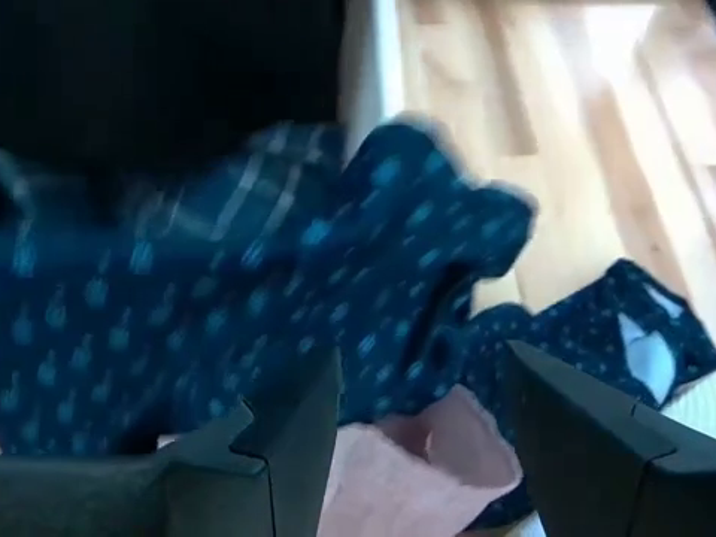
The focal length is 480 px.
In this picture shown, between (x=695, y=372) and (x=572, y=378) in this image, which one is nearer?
(x=572, y=378)

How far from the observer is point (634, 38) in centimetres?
47.5

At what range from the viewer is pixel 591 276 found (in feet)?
1.17

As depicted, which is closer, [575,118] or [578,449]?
[578,449]

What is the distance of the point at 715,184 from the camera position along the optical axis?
1.320 feet

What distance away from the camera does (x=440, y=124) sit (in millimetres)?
416

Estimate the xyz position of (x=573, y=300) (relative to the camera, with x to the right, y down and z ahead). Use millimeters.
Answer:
(154, 23, 339)

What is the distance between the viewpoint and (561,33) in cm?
47.2

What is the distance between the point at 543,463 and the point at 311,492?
3.9 centimetres

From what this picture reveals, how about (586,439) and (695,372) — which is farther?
(695,372)

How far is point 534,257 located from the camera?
362mm

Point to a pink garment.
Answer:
(416, 448)

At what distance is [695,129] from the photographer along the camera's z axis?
42.8 cm

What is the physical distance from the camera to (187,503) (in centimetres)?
3.6

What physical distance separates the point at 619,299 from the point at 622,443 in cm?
31.4

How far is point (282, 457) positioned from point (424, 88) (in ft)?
1.38

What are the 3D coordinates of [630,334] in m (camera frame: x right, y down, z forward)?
(0.184, 0.045, 0.319)

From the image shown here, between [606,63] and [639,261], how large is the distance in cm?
21.6
